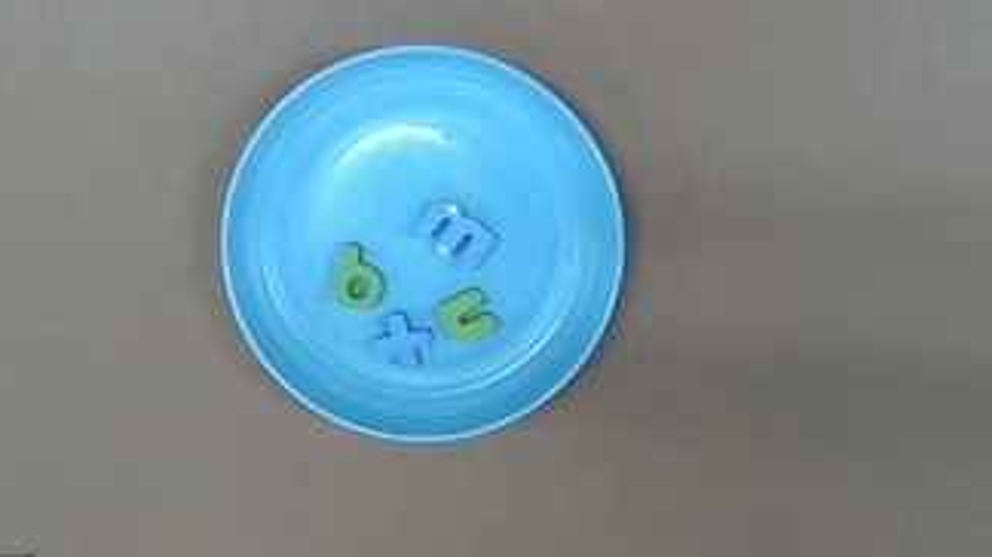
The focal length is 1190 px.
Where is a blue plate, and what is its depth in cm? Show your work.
Position in the image: (393, 133)
Edges: (221, 244), (626, 244)
Size in pixels = 626 - 221 = 405 px
Actual size: about 20.1 cm
Distance from the camera = focal length * actual size / size in pixels = 1190 * 20.1 / 405 = 59.1 cm
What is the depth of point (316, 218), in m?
0.609
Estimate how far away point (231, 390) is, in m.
0.625
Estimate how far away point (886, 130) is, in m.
0.610
